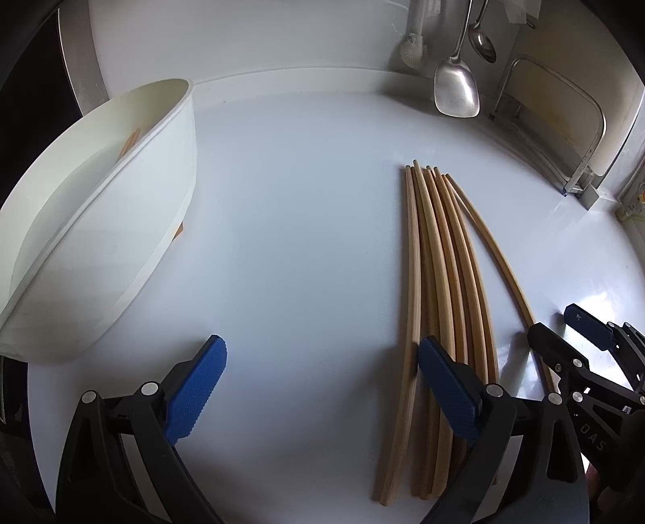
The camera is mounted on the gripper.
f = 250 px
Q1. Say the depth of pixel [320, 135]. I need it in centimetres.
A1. 22.1 cm

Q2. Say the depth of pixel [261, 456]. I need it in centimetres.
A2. 8.8 cm

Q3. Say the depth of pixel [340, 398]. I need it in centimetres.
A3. 10.5 cm

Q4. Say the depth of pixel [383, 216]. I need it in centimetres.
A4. 16.5 cm

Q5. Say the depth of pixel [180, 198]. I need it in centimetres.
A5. 13.1 cm

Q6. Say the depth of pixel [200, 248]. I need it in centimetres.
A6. 14.5 cm

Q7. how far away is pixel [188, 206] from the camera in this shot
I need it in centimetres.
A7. 16.5 cm

